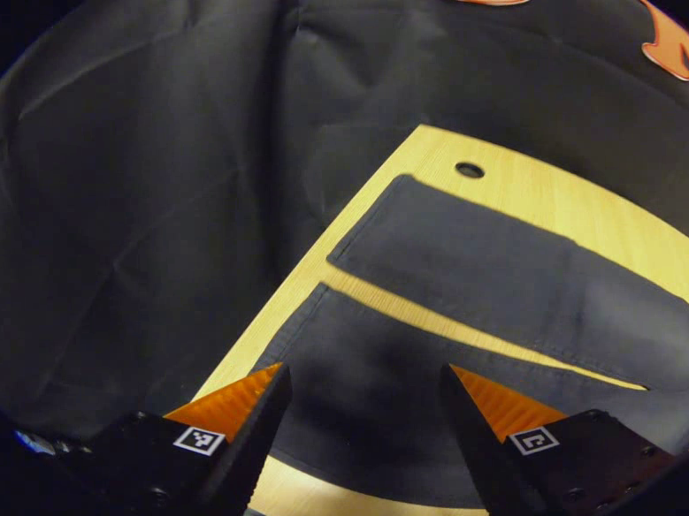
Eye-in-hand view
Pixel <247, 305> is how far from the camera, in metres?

About 0.884 metres.

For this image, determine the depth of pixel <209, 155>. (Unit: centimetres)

Close to 56.7 centimetres.

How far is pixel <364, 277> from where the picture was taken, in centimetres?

Depth: 28.6 centimetres.

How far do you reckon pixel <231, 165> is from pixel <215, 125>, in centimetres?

12.7 centimetres

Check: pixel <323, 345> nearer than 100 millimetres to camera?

no

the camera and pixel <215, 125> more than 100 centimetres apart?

no

